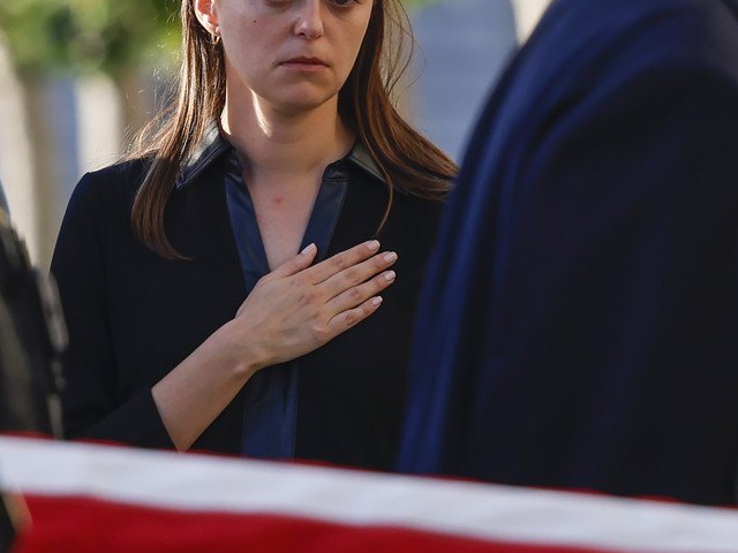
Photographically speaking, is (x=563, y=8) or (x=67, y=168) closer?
(x=563, y=8)

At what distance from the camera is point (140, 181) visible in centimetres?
820

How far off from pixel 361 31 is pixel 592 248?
2.99m

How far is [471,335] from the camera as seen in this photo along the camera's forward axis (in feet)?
18.4

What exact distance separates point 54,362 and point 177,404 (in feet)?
5.86

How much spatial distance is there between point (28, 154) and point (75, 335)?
3597 cm

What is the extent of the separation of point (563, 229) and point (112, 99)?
3471cm

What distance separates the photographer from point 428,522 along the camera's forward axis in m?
5.09

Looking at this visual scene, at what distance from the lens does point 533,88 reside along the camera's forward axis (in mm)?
5570

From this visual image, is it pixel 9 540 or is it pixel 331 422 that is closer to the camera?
pixel 9 540

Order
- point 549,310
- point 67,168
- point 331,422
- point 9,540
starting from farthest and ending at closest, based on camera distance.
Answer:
point 67,168, point 331,422, point 549,310, point 9,540

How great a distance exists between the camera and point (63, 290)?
7960 millimetres

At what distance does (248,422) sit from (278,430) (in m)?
0.08

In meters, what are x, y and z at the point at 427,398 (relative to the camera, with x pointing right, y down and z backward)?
(0.08, 0.17, -5.77)

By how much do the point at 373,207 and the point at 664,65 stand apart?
2.83m

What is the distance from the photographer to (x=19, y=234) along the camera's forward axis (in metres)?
6.04

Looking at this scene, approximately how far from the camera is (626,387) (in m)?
5.27

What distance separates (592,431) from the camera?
5.36 m

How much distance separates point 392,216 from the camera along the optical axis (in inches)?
317

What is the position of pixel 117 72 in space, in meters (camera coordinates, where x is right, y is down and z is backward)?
(-2.13, -1.73, -35.61)

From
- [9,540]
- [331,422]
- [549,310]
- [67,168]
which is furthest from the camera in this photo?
[67,168]

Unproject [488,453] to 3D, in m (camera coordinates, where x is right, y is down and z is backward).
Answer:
(0.16, 0.23, -5.52)

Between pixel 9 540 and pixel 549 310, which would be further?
pixel 549 310
